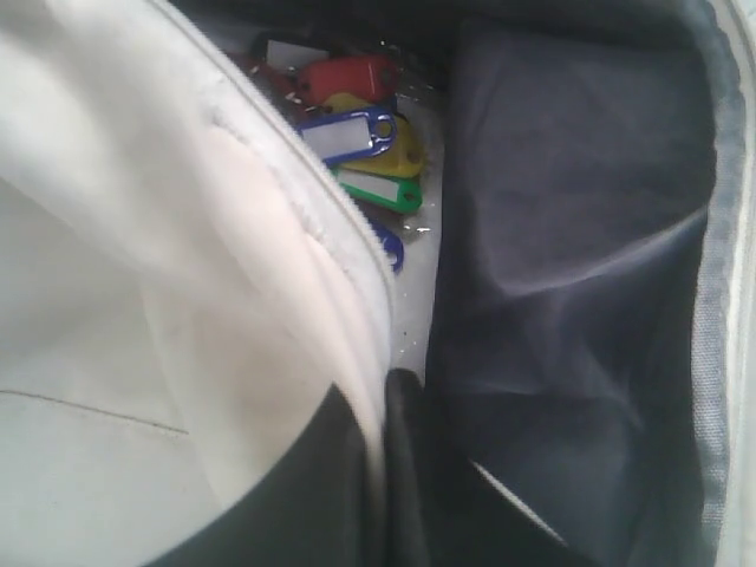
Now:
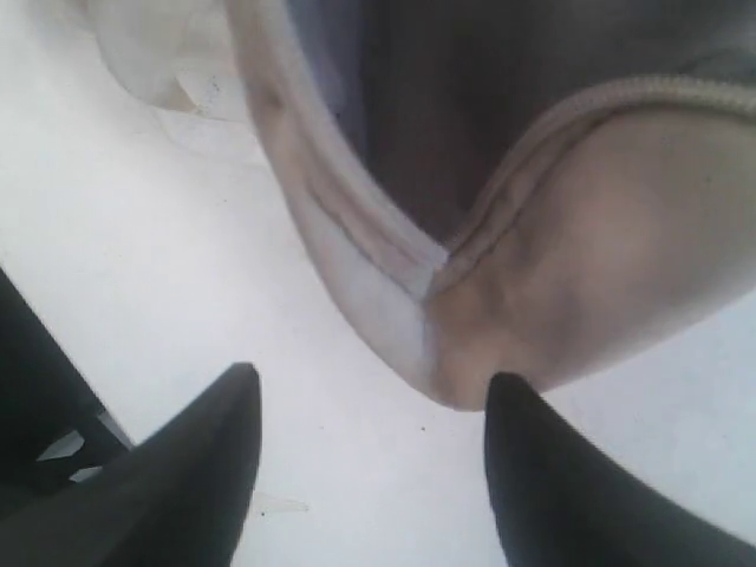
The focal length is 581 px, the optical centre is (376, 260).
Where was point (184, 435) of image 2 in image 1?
on the gripper
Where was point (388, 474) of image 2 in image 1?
out of view
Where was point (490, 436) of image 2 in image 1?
on the gripper
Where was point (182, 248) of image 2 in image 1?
out of view
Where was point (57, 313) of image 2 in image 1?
out of view
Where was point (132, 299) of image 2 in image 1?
out of view
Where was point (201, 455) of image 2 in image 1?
on the gripper
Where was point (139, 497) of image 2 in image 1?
on the gripper
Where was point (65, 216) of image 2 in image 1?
out of view
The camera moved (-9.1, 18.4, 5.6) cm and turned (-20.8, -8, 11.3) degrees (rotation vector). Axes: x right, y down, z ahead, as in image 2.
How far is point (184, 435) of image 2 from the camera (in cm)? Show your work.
In image 1: it moves with the camera, so can't triangulate
Estimated depth ≈ 8.7 cm
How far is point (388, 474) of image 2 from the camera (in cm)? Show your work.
In image 1: out of view, so can't triangulate
Estimated depth ≈ 30.3 cm
